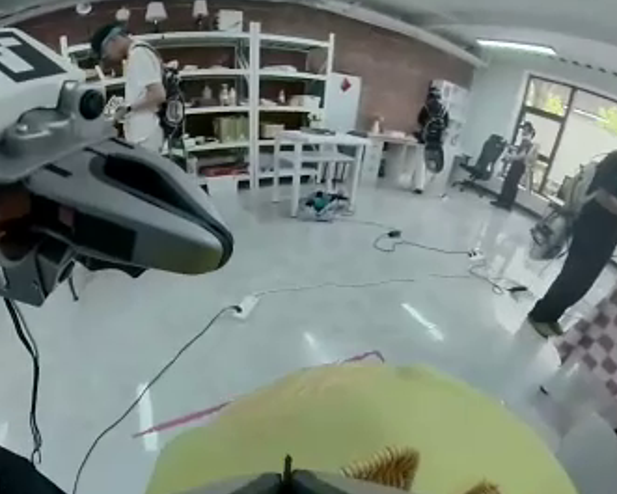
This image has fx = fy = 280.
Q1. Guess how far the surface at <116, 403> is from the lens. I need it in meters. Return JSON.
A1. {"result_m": 0.98}

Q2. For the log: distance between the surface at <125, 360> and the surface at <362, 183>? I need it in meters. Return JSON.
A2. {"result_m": 4.08}

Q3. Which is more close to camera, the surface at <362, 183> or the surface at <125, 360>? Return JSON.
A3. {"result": "surface at <125, 360>"}

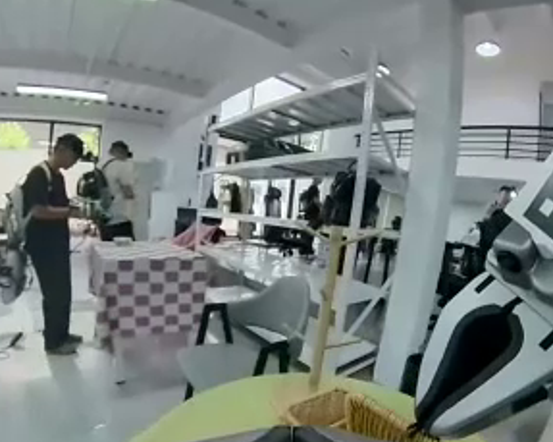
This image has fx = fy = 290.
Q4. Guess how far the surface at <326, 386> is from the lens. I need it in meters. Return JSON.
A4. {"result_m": 0.57}

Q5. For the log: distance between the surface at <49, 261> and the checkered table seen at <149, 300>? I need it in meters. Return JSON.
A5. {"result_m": 0.85}

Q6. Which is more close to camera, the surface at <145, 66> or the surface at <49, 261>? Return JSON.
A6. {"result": "surface at <49, 261>"}

